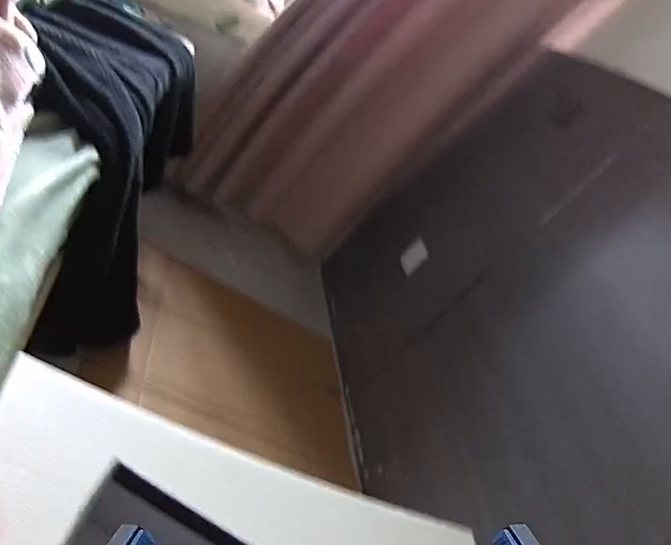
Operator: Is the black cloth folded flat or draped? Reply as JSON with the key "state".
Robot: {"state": "draped"}
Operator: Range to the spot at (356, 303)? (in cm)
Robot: 154 cm
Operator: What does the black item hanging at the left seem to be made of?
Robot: It seems to be made of soft, ribbed fabric.
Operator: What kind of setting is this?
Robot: Inside a room, probably a bedroom
